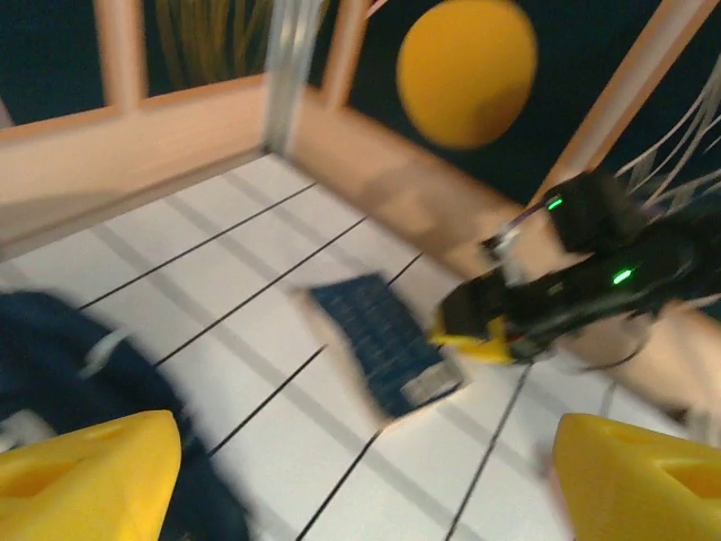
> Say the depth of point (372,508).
38.1 cm.
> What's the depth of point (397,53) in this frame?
59.3 cm.
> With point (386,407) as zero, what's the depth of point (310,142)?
29.9 cm.
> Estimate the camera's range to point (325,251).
59.4 cm.
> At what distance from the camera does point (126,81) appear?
49.4 cm.
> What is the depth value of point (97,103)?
48.0 cm.
